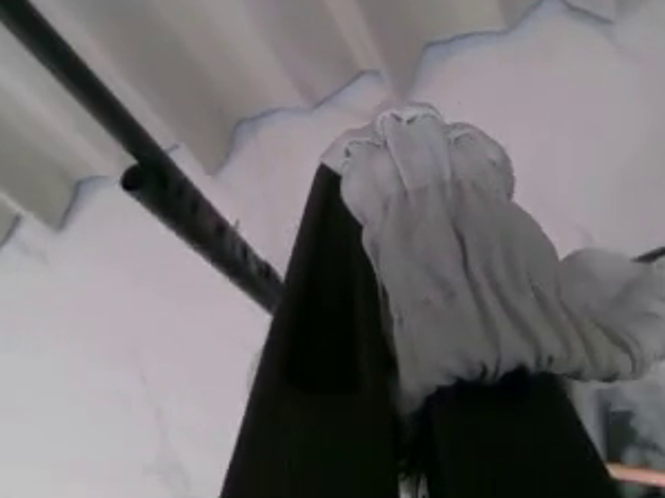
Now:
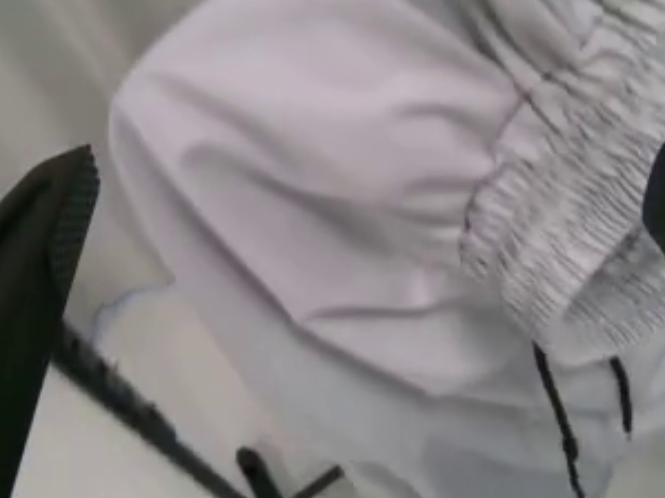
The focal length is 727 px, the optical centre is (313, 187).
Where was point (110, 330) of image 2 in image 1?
[245, 145]
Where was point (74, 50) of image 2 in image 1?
out of view
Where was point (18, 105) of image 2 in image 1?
out of view
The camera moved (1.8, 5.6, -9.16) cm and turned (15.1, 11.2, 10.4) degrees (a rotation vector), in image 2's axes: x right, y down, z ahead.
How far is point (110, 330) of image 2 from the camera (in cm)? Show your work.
Same point in image 1: (245, 145)
Lens distortion: small
Without the rotation = (245, 145) rotated by (-15.1, -11.2, -10.4) degrees = (105, 368)
Parallax in y = 368 - 330 = 38 px
Pixels from centre = 368 - 187 = 181 px
Depth = (focal length * move down - pixels from centre * move ahead) / parallax = (727 * 5.6 - 181 * (-9.16)) / 38 = (4071.2 - (-1657.96)) / 38 = 5729.16 / 38 = 150.8 cm
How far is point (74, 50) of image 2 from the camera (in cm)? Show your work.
Same point in image 1: out of view, so can't triangulate
Estimated depth ~ 118.3 cm
